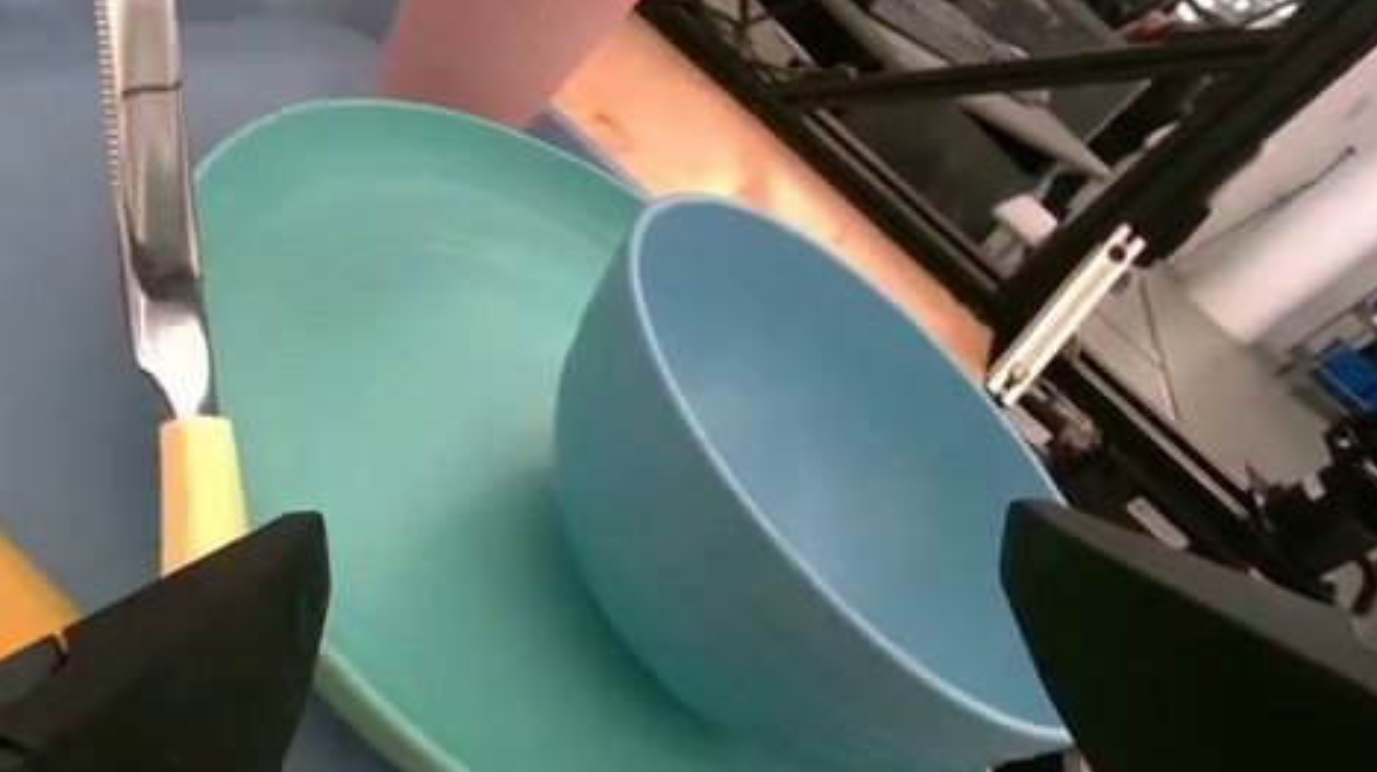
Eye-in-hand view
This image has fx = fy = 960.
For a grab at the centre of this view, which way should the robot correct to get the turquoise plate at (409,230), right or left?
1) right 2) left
2)
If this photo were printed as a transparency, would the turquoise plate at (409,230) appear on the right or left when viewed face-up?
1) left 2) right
1)
